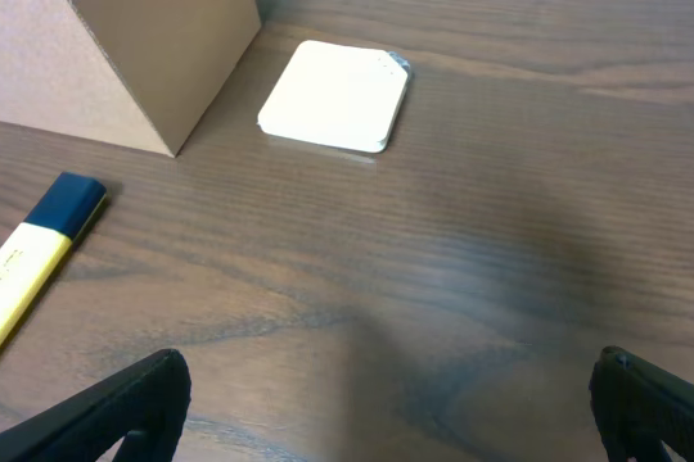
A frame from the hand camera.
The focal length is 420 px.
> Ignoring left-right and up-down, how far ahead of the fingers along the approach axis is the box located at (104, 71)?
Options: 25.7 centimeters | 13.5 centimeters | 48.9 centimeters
13.5 centimeters
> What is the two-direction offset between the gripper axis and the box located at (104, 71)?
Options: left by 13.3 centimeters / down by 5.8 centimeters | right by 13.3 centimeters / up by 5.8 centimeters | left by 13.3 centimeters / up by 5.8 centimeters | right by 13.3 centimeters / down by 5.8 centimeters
left by 13.3 centimeters / up by 5.8 centimeters
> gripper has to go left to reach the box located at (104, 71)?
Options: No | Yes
Yes
